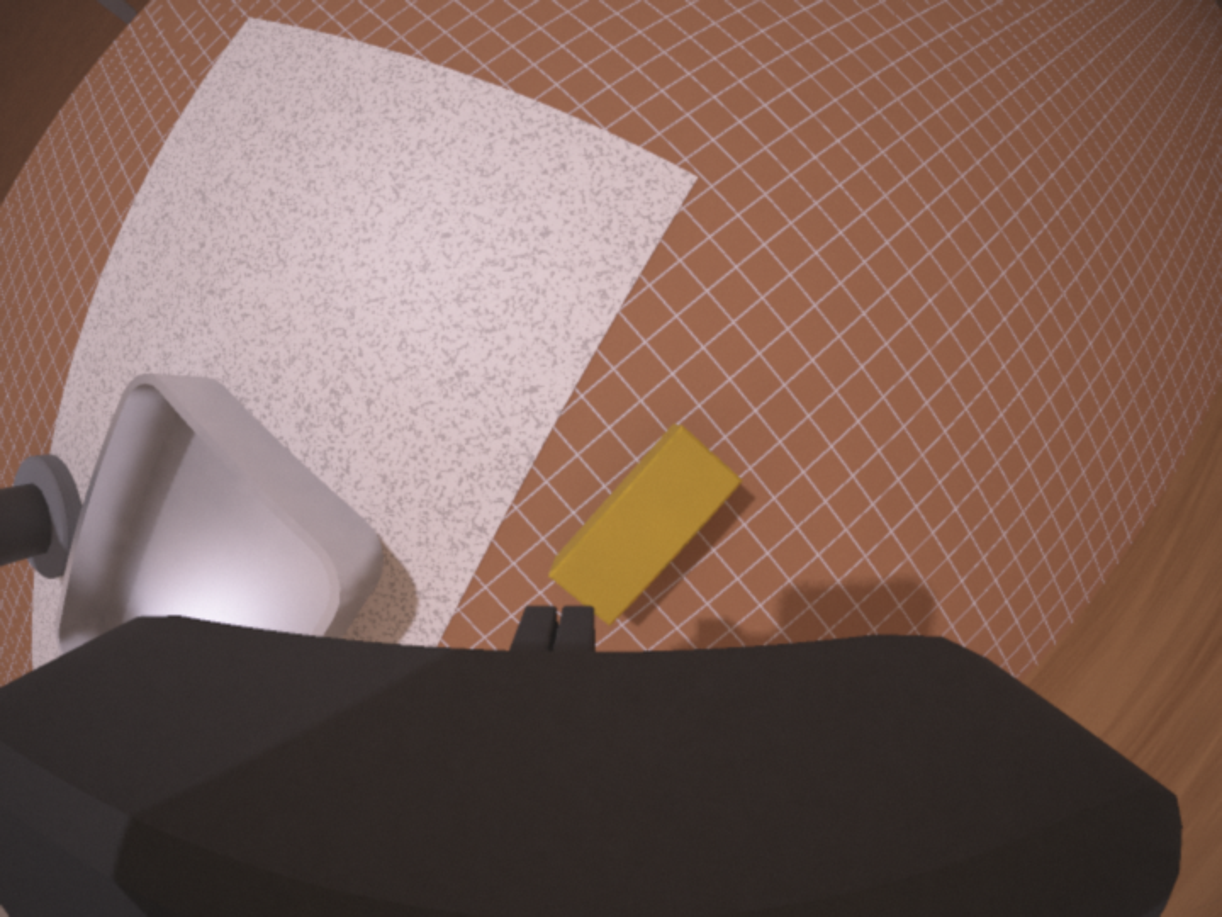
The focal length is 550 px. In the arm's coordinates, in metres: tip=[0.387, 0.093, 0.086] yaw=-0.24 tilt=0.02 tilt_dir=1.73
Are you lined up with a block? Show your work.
Block: pixel (644, 523)
Spot straight below the gripper: (585, 513)
Gap right in the picture ~ 0.025 m
Gap up in the picture ~ 0.002 m
Picture right, in the arm's axes = (cos(yaw), sin(yaw)) = (cos(-0.24), sin(-0.24)) = (0.971, -0.238)
Picture up, in the arm's axes = (-sin(yaw), cos(yaw)) = (0.238, 0.971)
Move = gap right * picture right + gap up * picture up = 0.025 * (0.971, -0.238) + 0.002 * (0.238, 0.971) = (0.025, -0.004) m
Goal = tip + move = (0.387, 0.093) + (0.025, -0.004) = (0.412, 0.089) m
Length of the move = sqrt(0.025**2 + (-0.004)**2) = 0.025 m
Lined up (within 0.02 m)? 0.025 >= 0.02, so no
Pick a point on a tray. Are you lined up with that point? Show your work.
Tray: pixel (209, 525)
Spot straight below the gripper: (585, 513)
Gap right in the picture ~ -0.216 m
Gap up in the picture ~ -0.010 m
Picture right, in the arm's axes = (cos(yaw), sin(yaw)) = (cos(-0.24), sin(-0.24)) = (0.971, -0.238)
Picture up, in the arm's axes = (-sin(yaw), cos(yaw)) = (0.238, 0.971)
Move = gap right * picture right + gap up * picture up = -0.216 * (0.971, -0.238) + (-0.010) * (0.238, 0.971) = (-0.212, 0.042) m
Goal = tip + move = (0.387, 0.093) + (-0.212, 0.042) = (0.175, 0.135) m
Length of the move = sqrt((-0.212)**2 + 0.042**2) = 0.216 m
Lined up (within 0.02 m)? 0.216 >= 0.02, so no
